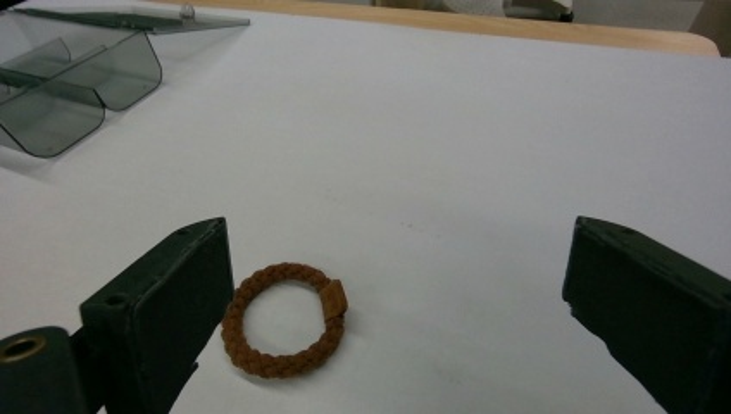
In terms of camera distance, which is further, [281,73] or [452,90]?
[281,73]

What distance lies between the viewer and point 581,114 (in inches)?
9.69

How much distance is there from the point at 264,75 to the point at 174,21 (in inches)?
7.50

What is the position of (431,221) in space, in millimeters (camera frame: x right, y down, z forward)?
(35, 8, 194)

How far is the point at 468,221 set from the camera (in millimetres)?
192

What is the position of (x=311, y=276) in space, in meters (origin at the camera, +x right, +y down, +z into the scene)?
(-0.025, 0.032, 0.172)

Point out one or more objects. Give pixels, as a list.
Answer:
- clear divided box (61, 88)

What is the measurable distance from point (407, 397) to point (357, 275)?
57 millimetres

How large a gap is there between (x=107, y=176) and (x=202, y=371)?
161 mm

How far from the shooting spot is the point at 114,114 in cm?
29.4

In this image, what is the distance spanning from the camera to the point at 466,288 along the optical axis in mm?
167

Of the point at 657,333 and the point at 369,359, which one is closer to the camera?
the point at 657,333

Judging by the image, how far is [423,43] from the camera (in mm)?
336

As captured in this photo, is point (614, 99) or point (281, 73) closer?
point (614, 99)

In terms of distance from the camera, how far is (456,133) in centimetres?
24.2

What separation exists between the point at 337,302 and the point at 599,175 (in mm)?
162

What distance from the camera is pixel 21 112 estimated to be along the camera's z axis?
23.3 cm

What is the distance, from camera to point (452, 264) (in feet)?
0.577
